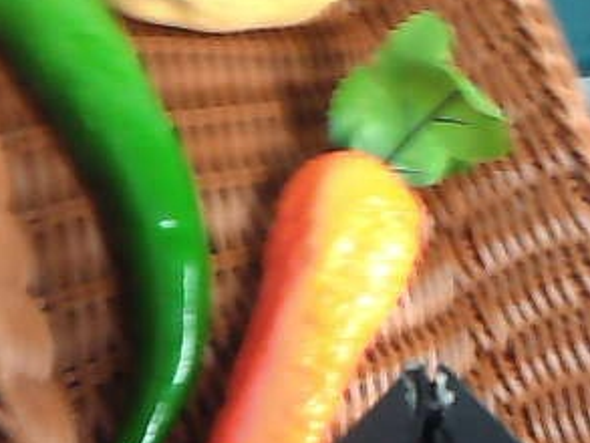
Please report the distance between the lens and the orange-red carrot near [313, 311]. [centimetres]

It's roughly 23.3 centimetres from the lens.

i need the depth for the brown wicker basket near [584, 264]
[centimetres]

About 27.2 centimetres from the camera.

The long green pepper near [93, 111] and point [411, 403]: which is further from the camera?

The long green pepper near [93, 111] is more distant.

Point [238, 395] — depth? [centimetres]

Roughly 22.8 centimetres.

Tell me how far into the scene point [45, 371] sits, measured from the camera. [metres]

0.202 metres, roughly.

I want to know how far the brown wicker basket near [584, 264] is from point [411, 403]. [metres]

Somewhere around 0.173 metres.

